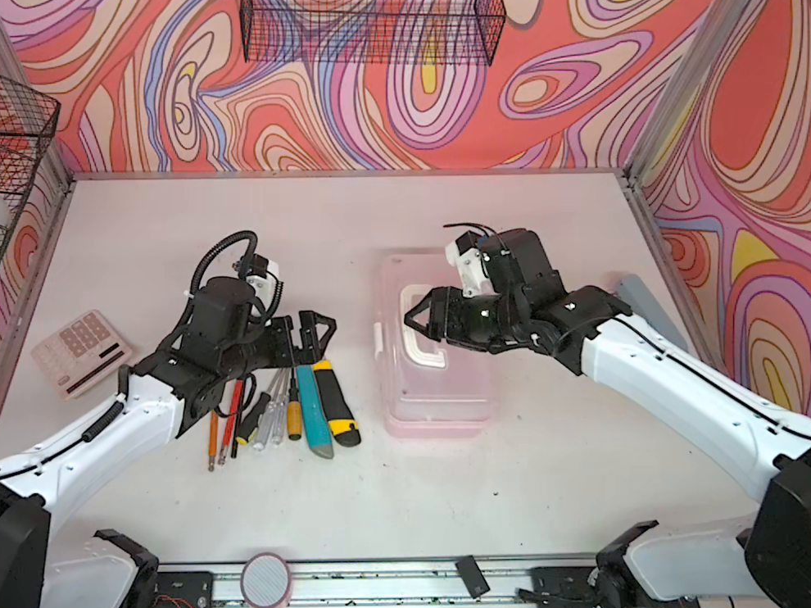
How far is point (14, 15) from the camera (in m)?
1.003
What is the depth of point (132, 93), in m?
1.134
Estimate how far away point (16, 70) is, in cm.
105.6
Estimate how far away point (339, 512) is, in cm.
82.4
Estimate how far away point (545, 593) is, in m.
0.750
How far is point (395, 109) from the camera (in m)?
1.169
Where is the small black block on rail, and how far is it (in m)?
(476, 584), 0.764 m
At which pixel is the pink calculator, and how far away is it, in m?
(83, 351), 0.951 m
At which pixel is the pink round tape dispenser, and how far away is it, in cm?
(267, 584), 71.5 cm
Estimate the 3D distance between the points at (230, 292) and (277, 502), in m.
0.359
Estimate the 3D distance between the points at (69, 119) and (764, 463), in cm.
116.6
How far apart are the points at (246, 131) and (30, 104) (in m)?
0.427
